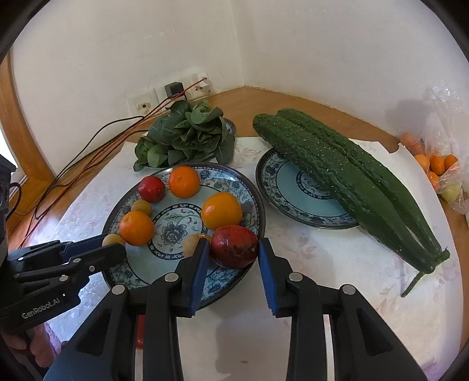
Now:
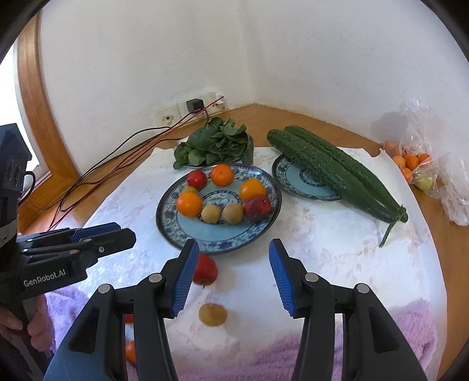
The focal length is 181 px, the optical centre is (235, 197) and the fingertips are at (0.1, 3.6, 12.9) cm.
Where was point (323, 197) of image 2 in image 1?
[331, 220]
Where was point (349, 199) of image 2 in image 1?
[371, 229]
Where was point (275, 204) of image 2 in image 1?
[255, 233]
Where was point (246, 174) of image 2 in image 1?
[218, 179]
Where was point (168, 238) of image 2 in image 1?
[109, 275]
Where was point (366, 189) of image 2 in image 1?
[397, 213]
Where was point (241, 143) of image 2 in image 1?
[215, 133]
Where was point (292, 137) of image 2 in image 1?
[287, 124]
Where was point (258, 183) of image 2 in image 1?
[230, 198]
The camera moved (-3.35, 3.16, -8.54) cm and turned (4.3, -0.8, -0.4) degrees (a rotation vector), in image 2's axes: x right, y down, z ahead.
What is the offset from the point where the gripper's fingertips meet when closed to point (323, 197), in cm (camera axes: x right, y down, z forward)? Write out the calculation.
In image 1: (331, 220)
Lens distortion: noticeable, but triangulation still works here
With the camera's turn undone = (331, 220) rotated by (-4.3, 0.8, 0.4) degrees = (335, 235)
Shift in y = 235 − 197 = 38 px
Pixels from centre = 235 − 197 = 38 px
Depth = (focal length × move down − pixels from centre × move ahead) / shift = (181 × 3.16 − 38 × (-8.54)) / 38 = (571.96 − (-324.52)) / 38 = 896.48 / 38 = 23.6 cm
Right of the camera ≈ 12.6 cm
Down from the camera ≈ 0.1 cm
From the fingertips = (right, down, depth) − fingertips = (12.6, 0.1, 23.6) − (0.1, 3.6, 12.9) = (12.5, -3.5, 10.7) cm
Between the fingers? no
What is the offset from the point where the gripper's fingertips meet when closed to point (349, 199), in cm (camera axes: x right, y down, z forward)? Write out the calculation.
In image 1: (371, 229)
Lens distortion: too large to triangulate
Depth ≈ 19.2 cm
Right of the camera ≈ 14.2 cm
Down from the camera ≈ 0.3 cm
From the fingertips = (right, down, depth) − fingertips = (14.2, 0.3, 19.2) − (0.1, 3.6, 12.9) = (14.1, -3.3, 6.3) cm
Between the fingers? no
